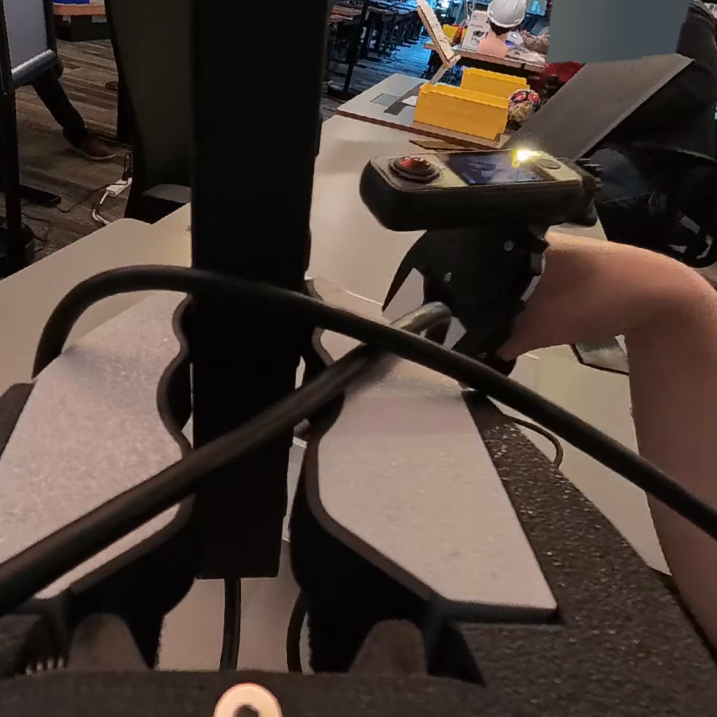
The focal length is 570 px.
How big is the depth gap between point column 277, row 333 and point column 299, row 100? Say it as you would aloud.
two centimetres
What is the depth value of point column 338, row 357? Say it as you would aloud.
ten centimetres
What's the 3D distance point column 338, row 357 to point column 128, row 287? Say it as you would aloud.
four centimetres
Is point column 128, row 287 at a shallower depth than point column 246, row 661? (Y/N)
Y
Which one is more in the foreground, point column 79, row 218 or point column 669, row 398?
point column 669, row 398
